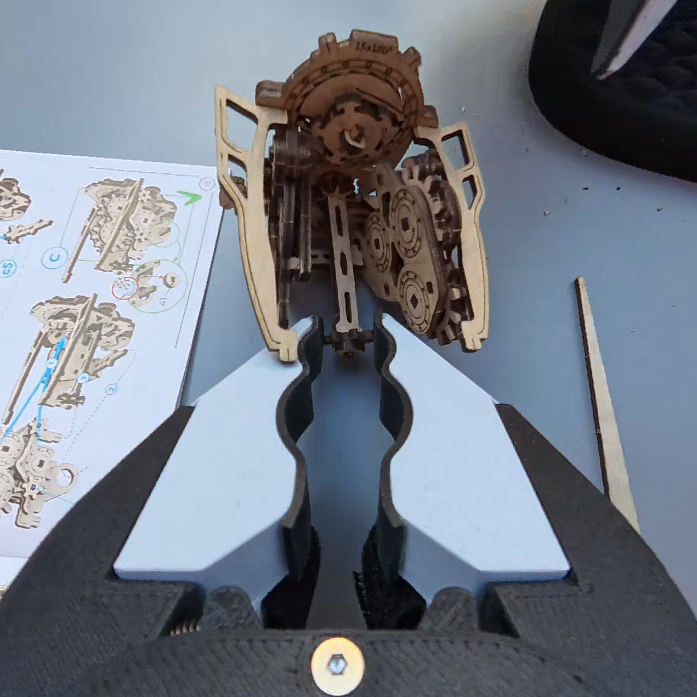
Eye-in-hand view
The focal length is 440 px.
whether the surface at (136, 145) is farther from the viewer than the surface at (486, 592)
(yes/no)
Yes

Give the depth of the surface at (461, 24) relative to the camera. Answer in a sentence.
Looking through the camera, the surface at (461, 24) is about 0.219 metres away.

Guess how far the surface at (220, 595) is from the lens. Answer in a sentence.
The distance from the camera to the surface at (220, 595) is 0.060 metres.

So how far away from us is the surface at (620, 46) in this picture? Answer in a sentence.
From the lens, the surface at (620, 46) is about 0.118 metres away.

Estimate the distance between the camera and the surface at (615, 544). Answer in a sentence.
The image puts the surface at (615, 544) at a depth of 0.066 metres.

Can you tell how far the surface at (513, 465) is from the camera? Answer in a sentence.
In this image, the depth of the surface at (513, 465) is roughly 0.080 metres.

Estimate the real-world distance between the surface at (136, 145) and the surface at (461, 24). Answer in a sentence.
A straight line from the surface at (136, 145) to the surface at (461, 24) would be 0.164 metres long.

